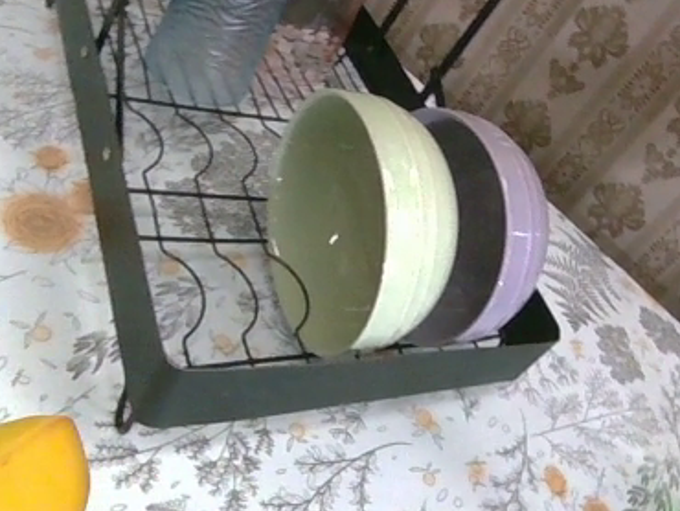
Input: Would the lavender bowl @ (502, 243) get closer to the centre if the camera's view shifted left?
Output: no
Input: Would cropping away the right half of this picture keep the lavender bowl @ (502, 243) in view?
Output: no
Input: Which way should the gripper drift, right or left, to steer clear of the black dish rack @ (175, 170)?
Output: right
